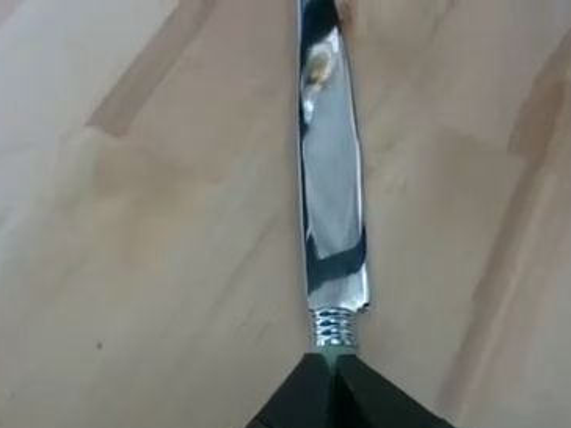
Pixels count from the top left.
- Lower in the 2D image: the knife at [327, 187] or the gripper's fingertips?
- The gripper's fingertips.
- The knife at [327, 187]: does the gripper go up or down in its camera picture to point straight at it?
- Up.
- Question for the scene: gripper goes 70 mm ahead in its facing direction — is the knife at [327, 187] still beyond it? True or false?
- False.
